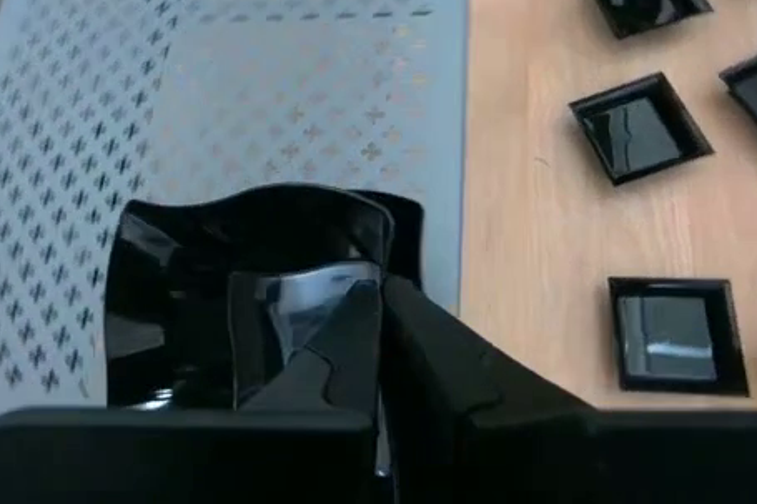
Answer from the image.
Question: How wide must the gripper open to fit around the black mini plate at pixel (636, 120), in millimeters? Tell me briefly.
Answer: It's about 61 mm across.

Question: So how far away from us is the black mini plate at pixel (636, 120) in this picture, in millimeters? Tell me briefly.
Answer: Its depth is about 343 mm.

